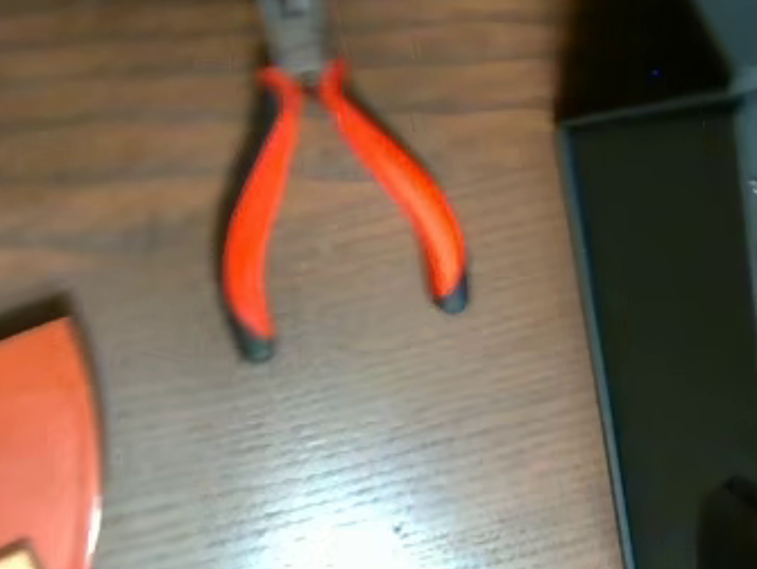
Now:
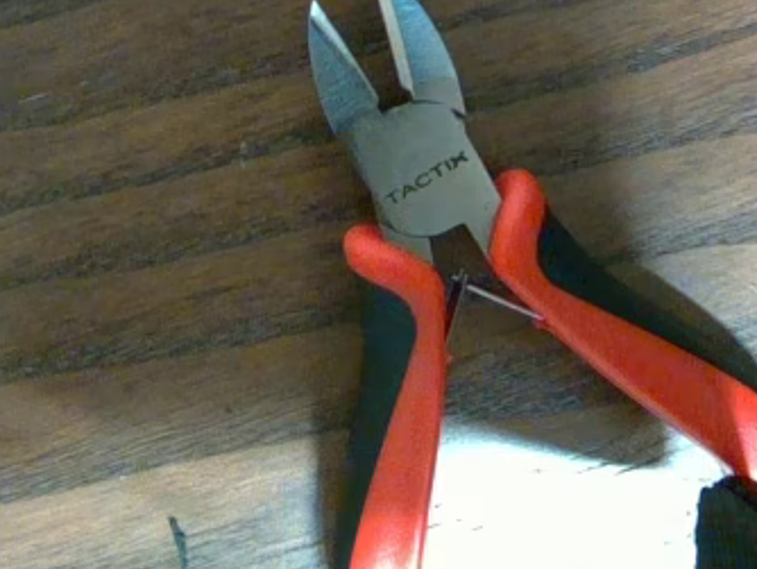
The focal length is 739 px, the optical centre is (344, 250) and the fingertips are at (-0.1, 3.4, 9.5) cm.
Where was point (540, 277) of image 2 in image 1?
[342, 100]
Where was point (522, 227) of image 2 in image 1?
[336, 75]
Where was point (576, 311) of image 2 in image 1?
[353, 122]
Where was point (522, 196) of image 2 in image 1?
[338, 69]
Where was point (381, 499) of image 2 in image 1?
[248, 202]
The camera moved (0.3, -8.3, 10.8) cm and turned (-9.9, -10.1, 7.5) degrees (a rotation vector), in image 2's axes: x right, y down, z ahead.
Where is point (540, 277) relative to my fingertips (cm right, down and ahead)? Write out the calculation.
Match in image 1: (342, 100)
Lens distortion: small
Without the rotation = (342, 100) rotated by (9.9, 10.1, -7.5) degrees = (447, -49)
Shift in y = -49 - 277 = -326 px
Pixels from centre = -49 - 250 = -299 px
Depth = (focal length * move down - pixels from centre * move ahead) / shift = (739 * (-8.3) - (-299) * 10.8) / (-326) = (-6133.7 - (-3229.2)) / (-326) = -2904.5 / (-326) = 8.9 cm
Right of the camera = (x - centre x) * depth / focal length = (540 - 344) * 8.9 / 739 = 2.4 cm
Down from the camera = (y - centre y) * depth / focal length = (277 - 250) * 8.9 / 739 = 0.3 cm
Offset = (right, down, depth) - fingertips = (2.4, 0.3, 8.9) - (-0.1, 3.4, 9.5) = (2.5, -3.1, -0.6) cm
Between the fingers? no
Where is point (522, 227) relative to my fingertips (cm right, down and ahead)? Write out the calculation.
Match in image 1: (336, 75)
Lens distortion: small
Without the rotation = (336, 75) rotated by (9.9, 10.1, -7.5) degrees = (437, -76)
Shift in y = -76 - 227 = -303 px
Pixels from centre = -76 - 250 = -326 px
Depth = (focal length * move down - pixels from centre * move ahead) / shift = (739 * (-8.3) - (-326) * 10.8) / (-303) = (-6133.7 - (-3520.8)) / (-303) = -2612.9 / (-303) = 8.6 cm
Right of the camera = (x - centre x) * depth / focal length = (522 - 344) * 8.6 / 739 = 2.1 cm
Down from the camera = (y - centre y) * depth / focal length = (227 - 250) * 8.6 / 739 = -0.3 cm
Offset = (right, down, depth) - fingertips = (2.1, -0.3, 8.6) - (-0.1, 3.4, 9.5) = (2.2, -3.7, -0.9) cm
Between the fingers? no
